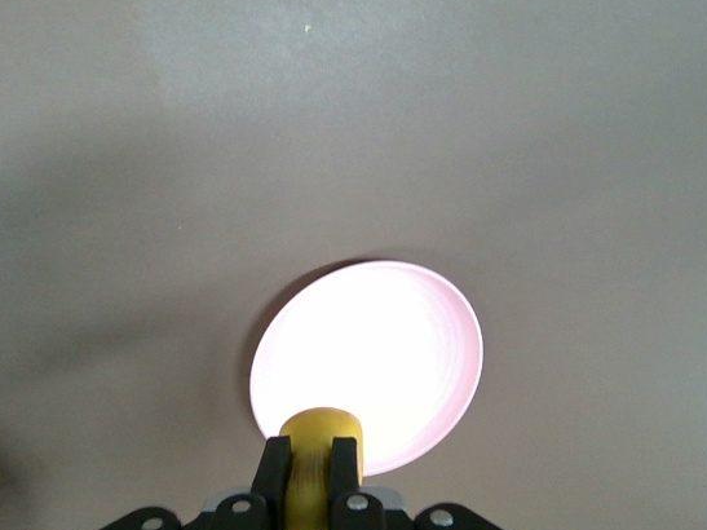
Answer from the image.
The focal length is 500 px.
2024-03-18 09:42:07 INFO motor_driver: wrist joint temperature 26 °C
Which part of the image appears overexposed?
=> The centre of the plate is overexposed and appears almost pure white.
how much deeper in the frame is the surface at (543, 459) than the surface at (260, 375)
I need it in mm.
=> 133
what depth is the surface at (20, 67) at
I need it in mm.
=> 299
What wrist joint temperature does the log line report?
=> The log line reports a wrist joint temperature of 26 °C.
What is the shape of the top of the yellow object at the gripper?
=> Rounded
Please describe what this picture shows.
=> A black gripper is at a yellow object with a rounded end, in front of a pale pink plate on a plain grey surface.
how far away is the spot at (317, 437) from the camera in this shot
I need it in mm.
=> 158
